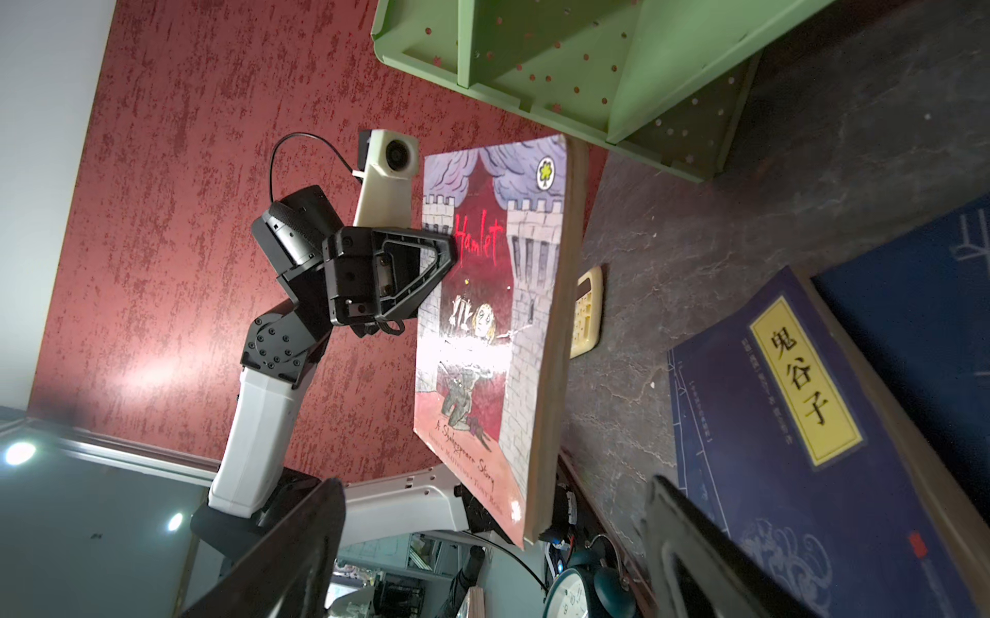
**Question:** The length of the yellow title label is what?
(1) 8.9 centimetres (2) 4.7 centimetres
**Answer:** (1) 8.9 centimetres

**Question:** What distance is there between the yellow title label seen at (826,426) and the blue book seen at (892,316)?
(1) 11.1 centimetres (2) 6.3 centimetres
**Answer:** (2) 6.3 centimetres

